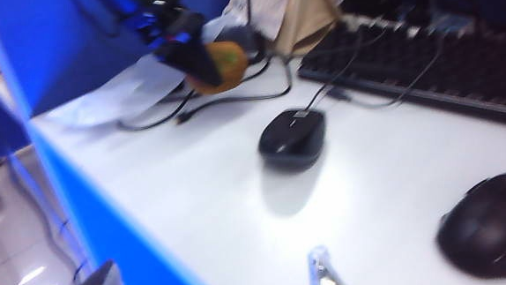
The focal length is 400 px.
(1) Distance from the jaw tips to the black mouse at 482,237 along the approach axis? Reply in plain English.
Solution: The gripper's remaining advance to be level with the black mouse at 482,237 is 5.7 in.
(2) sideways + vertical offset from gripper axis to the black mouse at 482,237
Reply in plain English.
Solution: Aligning the claw with the black mouse at 482,237 in the gripper's frame takes 6.9 in right and 6.1 in down.
